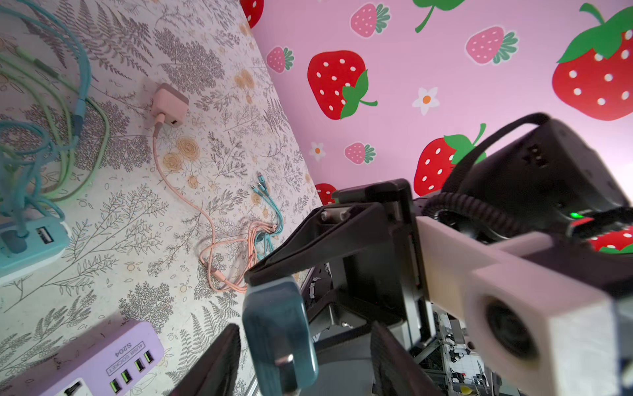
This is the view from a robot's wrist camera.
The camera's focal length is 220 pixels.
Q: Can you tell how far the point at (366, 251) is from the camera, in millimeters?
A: roughly 145 millimeters
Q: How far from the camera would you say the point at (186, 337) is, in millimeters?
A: roughly 302 millimeters
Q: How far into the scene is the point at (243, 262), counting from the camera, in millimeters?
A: roughly 412 millimeters
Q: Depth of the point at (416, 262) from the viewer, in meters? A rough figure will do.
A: roughly 0.13 meters
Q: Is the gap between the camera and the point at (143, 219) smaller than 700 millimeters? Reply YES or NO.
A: YES
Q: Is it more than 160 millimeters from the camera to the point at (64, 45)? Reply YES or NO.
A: YES
